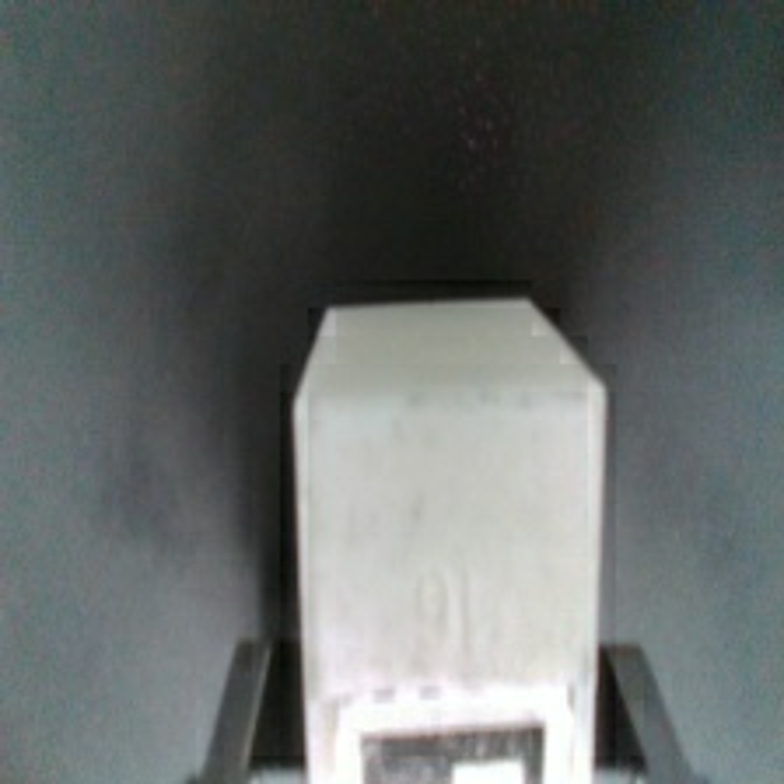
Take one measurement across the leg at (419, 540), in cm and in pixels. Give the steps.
Actual size: about 3.0 cm
Edges: (299, 540), (600, 540)
Apparent size = 600 - 299 = 301 px
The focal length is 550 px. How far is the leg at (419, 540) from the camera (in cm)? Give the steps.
Distance from the camera = focal length * actual size / apparent size = 550 * 3.0 / 301 = 5.5 cm
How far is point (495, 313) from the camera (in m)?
0.075
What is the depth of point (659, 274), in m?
0.087
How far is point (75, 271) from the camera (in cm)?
7.8
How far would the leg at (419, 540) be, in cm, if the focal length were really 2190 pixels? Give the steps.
Distance from the camera = focal length * actual size / apparent size = 2190 * 3.0 / 301 = 21.8 cm
